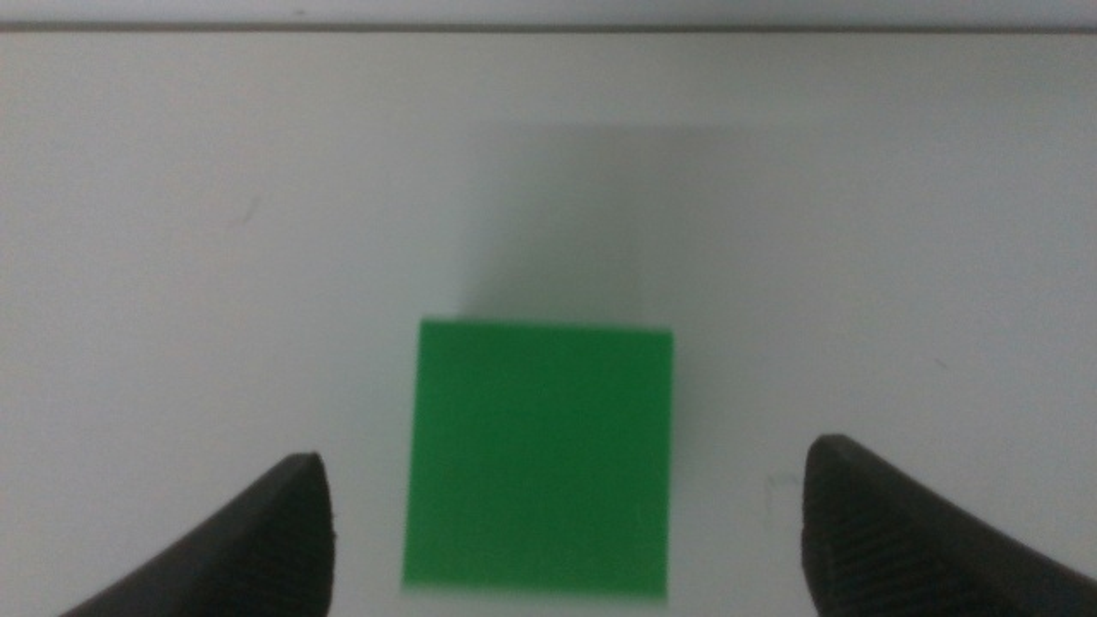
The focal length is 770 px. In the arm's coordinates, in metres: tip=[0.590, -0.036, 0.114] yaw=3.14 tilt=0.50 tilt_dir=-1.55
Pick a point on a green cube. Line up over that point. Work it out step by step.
Green cube: pixel (540, 455)
Spot straight below the gripper: (579, 478)
Error right in the picture ≈ -0.007 m
Error up in the picture ≈ 0.005 m
Picture right, in the arm's axes = (cos(yaw), sin(yaw)) = (cos(3.14), sin(3.14)) = (-1.000, 0.002)
Picture up, in the arm's axes = (-sin(yaw), cos(yaw)) = (-0.002, -1.000)
Move = error right × picture right + error up × picture up = -0.007 × (-1.000, 0.002) + 0.005 × (-0.002, -1.000) = (0.007, -0.005) m
New position = tip + move = (0.590, -0.036) + (0.007, -0.005) = (0.597, -0.041) m
Distance to move = √(0.007² + (-0.005)²) = 0.009 m
Already lined up (within 0.02 m)? 0.009 < 0.02, so yes
